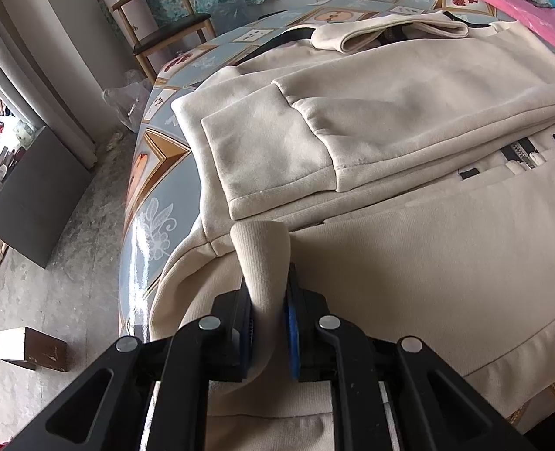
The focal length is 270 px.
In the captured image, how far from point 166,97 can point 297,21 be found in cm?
27.8

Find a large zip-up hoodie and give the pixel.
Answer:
(420,113)

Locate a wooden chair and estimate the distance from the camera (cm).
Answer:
[163,20], 131.4 cm

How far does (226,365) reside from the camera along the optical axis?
0.222ft

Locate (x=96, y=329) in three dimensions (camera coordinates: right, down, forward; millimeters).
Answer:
(-600, 363, 700)

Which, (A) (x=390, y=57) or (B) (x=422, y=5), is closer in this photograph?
(A) (x=390, y=57)

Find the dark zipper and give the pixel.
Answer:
[522,152]

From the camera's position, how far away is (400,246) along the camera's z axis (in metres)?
0.120

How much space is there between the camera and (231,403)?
0.095 m

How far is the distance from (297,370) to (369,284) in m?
0.061

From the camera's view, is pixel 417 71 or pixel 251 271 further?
pixel 417 71

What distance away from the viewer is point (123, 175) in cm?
109.7

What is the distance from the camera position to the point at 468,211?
0.117 metres

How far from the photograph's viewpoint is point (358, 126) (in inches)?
6.45

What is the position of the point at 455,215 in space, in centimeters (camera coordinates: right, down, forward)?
(9.3, -0.4, 11.8)

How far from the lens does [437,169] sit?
139 millimetres

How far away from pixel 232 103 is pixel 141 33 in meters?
1.639

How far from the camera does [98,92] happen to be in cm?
114.8

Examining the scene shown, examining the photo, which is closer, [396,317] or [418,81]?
[396,317]

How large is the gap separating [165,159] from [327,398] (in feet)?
0.753
